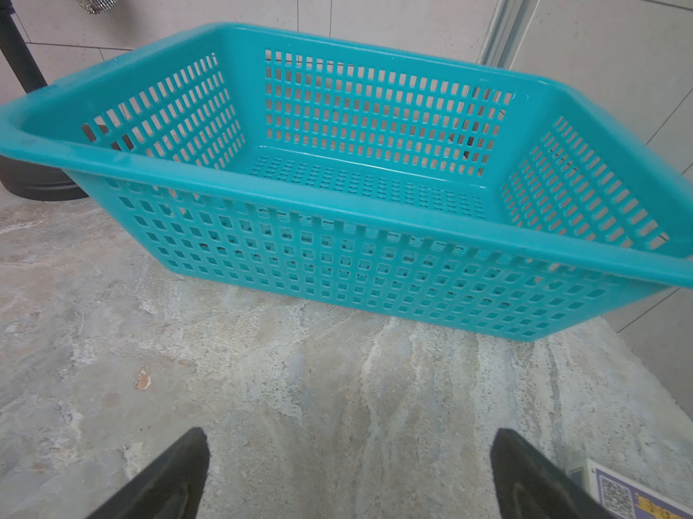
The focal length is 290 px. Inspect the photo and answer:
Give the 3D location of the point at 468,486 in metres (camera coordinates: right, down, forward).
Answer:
(0.064, 0.110, 0.146)

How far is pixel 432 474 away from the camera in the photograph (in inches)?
5.87

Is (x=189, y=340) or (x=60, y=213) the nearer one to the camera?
(x=189, y=340)

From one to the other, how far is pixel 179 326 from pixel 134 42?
311mm

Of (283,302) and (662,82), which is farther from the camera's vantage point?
(662,82)

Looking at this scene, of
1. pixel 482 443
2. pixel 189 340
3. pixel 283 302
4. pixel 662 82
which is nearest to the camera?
pixel 482 443

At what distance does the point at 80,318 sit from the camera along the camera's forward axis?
191 millimetres

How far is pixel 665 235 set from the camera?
6.27 inches

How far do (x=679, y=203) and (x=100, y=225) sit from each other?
0.396 meters

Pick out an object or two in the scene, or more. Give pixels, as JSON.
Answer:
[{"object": "teal slotted basket", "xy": [350, 194]}]

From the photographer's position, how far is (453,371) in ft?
0.619

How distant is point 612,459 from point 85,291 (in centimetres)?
35.0

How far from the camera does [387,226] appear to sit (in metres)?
0.118

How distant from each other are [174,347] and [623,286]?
0.246 metres

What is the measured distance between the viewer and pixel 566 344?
21.1cm

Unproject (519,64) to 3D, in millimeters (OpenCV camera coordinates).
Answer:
(222, -233, 380)

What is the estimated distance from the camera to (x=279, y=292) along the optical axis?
20.7cm

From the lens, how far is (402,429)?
163 millimetres
